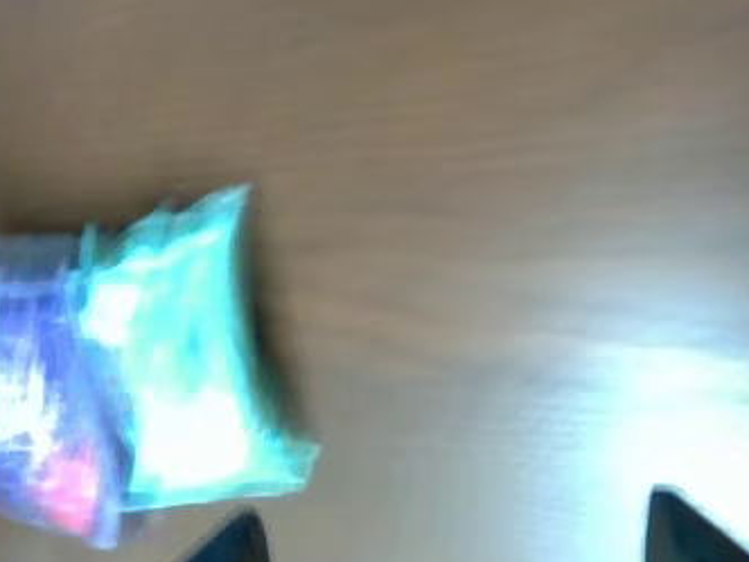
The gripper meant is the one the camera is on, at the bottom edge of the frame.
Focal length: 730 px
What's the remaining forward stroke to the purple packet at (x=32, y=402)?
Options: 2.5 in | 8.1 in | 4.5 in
8.1 in

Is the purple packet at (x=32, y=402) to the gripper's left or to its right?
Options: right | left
left

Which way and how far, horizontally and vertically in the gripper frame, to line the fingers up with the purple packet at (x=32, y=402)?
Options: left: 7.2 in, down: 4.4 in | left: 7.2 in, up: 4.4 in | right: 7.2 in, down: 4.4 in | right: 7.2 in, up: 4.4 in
left: 7.2 in, down: 4.4 in

